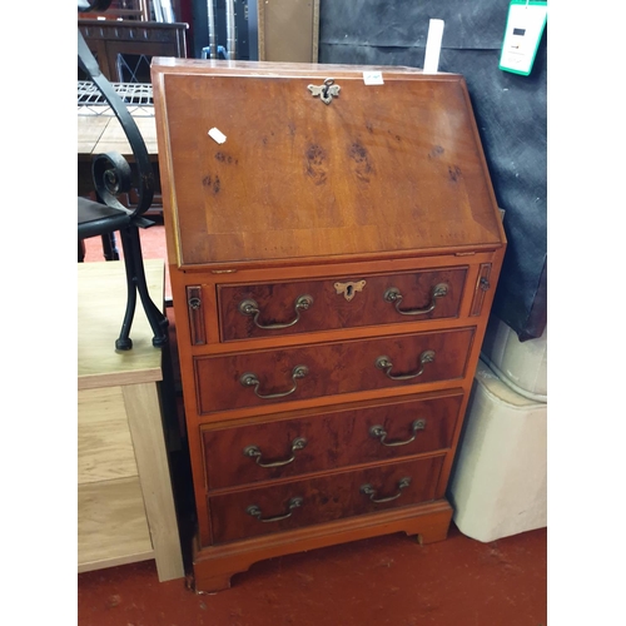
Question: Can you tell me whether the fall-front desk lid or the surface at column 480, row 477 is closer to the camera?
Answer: the fall-front desk lid

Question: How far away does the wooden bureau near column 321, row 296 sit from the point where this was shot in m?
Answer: 1.30 m

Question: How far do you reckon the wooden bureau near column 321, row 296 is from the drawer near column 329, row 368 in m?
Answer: 0.16 m

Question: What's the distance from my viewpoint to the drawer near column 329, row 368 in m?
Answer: 1.39 m

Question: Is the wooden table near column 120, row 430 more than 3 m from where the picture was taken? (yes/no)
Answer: no

